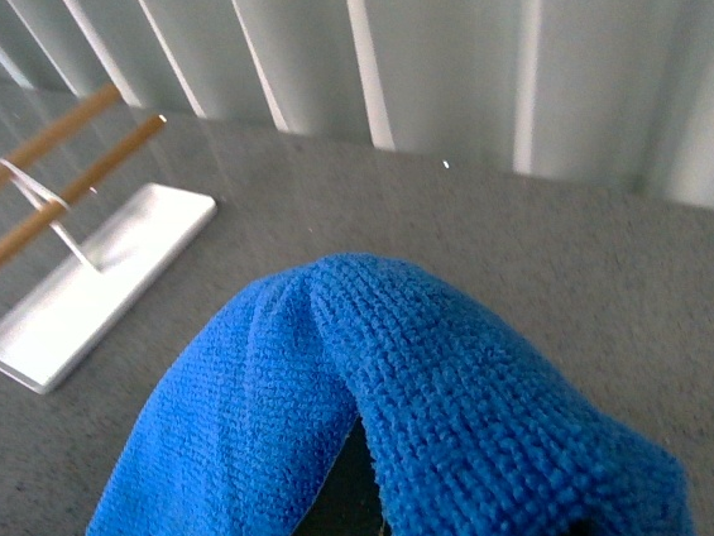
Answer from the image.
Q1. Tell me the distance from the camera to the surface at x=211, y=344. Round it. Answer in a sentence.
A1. From the viewpoint of this photo, the surface at x=211, y=344 is 12 centimetres away.

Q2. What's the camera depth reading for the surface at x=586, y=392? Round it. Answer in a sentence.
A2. The surface at x=586, y=392 has a depth from the camera of 33 centimetres.

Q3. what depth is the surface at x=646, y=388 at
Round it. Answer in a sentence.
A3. Looking through the camera, the surface at x=646, y=388 is about 32 centimetres away.

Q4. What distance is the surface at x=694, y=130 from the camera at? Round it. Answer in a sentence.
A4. Looking through the camera, the surface at x=694, y=130 is about 41 centimetres away.

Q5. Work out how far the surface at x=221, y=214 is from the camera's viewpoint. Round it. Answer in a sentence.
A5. In this image, the depth of the surface at x=221, y=214 is roughly 54 centimetres.

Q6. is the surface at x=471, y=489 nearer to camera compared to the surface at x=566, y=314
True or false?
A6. true

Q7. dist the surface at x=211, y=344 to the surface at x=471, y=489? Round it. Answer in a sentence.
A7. The real-world distance between the surface at x=211, y=344 and the surface at x=471, y=489 is approximately 8 centimetres.

